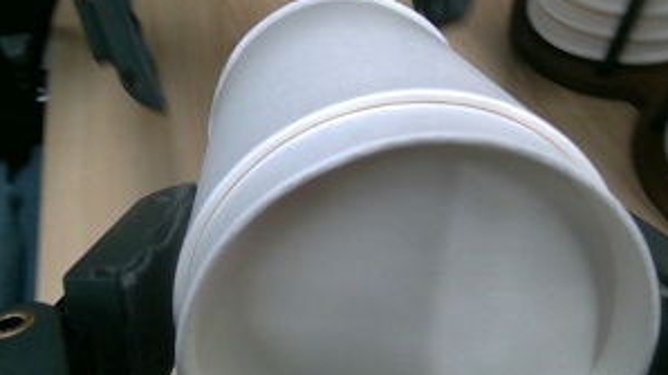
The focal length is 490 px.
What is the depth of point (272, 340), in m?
0.07
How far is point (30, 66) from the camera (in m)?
0.34
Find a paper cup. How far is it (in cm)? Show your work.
Location: (418, 315)
Edges: (191, 225), (633, 225)
Span in pixels = 633 − 191 = 442 px
Actual span ≈ 5.6 cm
Distance from the camera = focal length × actual span ÷ span in pixels = 490 × 5.6 ÷ 442 = 6.2 cm
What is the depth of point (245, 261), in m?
0.06
